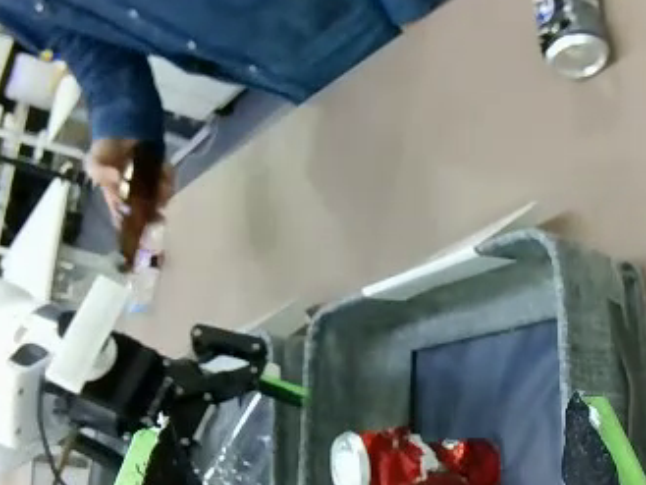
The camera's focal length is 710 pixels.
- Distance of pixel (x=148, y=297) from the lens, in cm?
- That's 128.7cm.
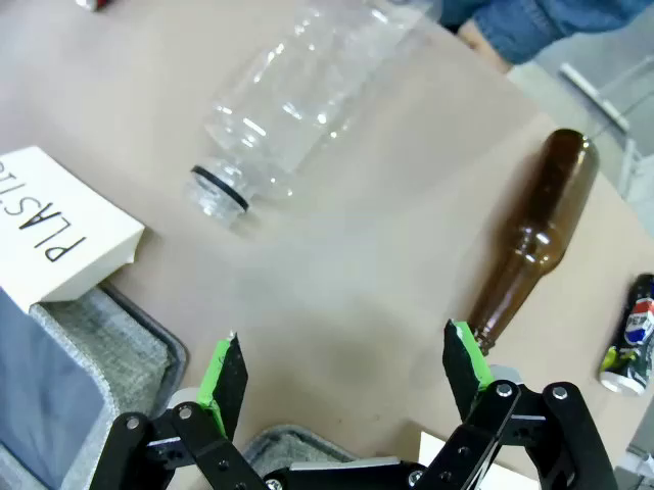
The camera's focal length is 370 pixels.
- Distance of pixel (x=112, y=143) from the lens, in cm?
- That's 24.5cm.
